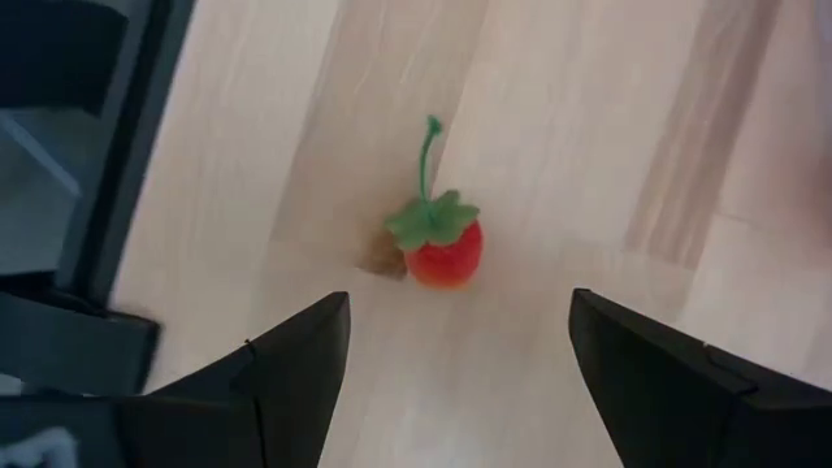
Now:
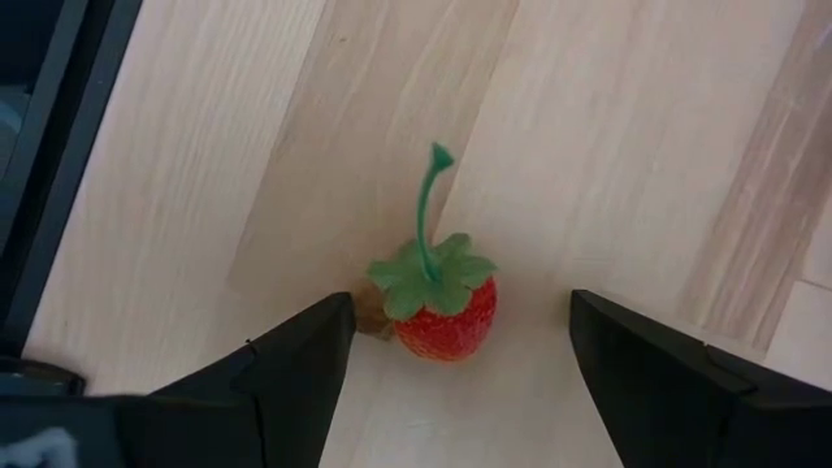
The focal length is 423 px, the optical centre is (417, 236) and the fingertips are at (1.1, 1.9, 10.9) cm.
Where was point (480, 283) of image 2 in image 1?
[469, 224]
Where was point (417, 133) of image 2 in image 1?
[414, 112]
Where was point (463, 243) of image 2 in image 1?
[454, 197]
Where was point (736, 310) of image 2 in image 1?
[670, 239]
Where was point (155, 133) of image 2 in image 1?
[206, 120]
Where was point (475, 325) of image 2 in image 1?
[467, 257]
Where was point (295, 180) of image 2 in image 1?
[321, 156]
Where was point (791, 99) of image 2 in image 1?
[700, 79]
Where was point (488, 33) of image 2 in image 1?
[463, 34]
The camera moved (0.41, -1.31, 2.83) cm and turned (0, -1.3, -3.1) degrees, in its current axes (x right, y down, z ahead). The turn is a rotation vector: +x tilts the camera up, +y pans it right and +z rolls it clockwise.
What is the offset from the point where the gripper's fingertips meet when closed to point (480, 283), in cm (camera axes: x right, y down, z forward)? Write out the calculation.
Same point in image 1: (469, 224)
Lens distortion: small
Without the rotation = (469, 224) rotated by (0, 1.3, 3.1) degrees = (479, 227)
Disparity in y = 227 - 283 = -56 px
Pixels from centre = 227 - 236 = -9 px
Depth = (focal length * move down - pixels from centre * move ahead) / disparity = (423 * (-1.31) - (-9) * 2.83) / (-56) = (-554.13 - (-25.47)) / (-56) = -528.66 / (-56) = 9.4 cm
Right of the camera = (x - centre x) * depth / focal length = (480 - 417) * 9.4 / 423 = 1.4 cm
Down from the camera = (y - centre y) * depth / focal length = (283 - 236) * 9.4 / 423 = 1.0 cm
Offset = (right, down, depth) - fingertips = (1.4, 1.0, 9.4) - (1.1, 1.9, 10.9) = (0.3, -0.9, -1.5) cm
Between the fingers? maybe
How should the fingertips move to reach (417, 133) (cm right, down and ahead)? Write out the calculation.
Same point in image 1: (414, 112)
Lens distortion: small
Without the rotation = (414, 112) rotated by (0, 1.3, 3.1) degrees = (430, 112)
Disparity in y = 112 - 133 = -21 px
Pixels from centre = 112 - 236 = -124 px
Depth = (focal length * move down - pixels from centre * move ahead) / disparity = (423 * (-1.31) - (-124) * 2.83) / (-21) = (-554.13 - (-350.92)) / (-21) = -203.21 / (-21) = 9.7 cm
Right of the camera = (x - centre x) * depth / focal length = (417 - 417) * 9.7 / 423 = 0.0 cm
Down from the camera = (y - centre y) * depth / focal length = (133 - 236) * 9.7 / 423 = -2.4 cm
Offset = (right, down, depth) - fingertips = (0.0, -2.4, 9.7) - (1.1, 1.9, 10.9) = (-1.1, -4.3, -1.2) cm
Between the fingers? no
